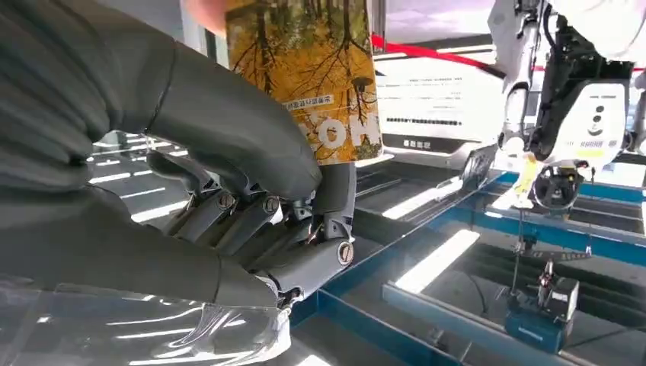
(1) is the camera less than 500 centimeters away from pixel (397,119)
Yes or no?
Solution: No
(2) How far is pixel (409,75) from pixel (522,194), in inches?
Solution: Looks like 258.5 inches.
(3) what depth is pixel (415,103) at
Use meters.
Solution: About 7.710 meters from the camera.
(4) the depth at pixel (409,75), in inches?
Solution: Approximately 301.5 inches.
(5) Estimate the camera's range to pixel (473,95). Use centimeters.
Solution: Somewhere near 685.3 centimeters.
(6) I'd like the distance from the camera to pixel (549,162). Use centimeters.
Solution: 155.5 centimeters.
